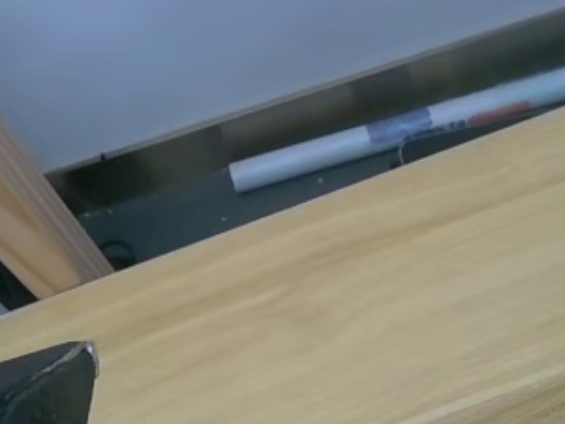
Let me know the depth of the surface at column 166, row 265. No need to be exact. Answer in a sentence. -> The surface at column 166, row 265 lies at roughly 30 cm from the camera.
The surface at column 385, row 106 is how far from the camera? No need to be exact. Answer in a sentence. -> From the look of it, the surface at column 385, row 106 is 110 cm from the camera.
How far do you reckon the surface at column 440, row 254 is from the surface at column 385, row 106? No need to be exact. Answer in a sentence. -> The surface at column 440, row 254 and the surface at column 385, row 106 sit about 86 cm from each other.
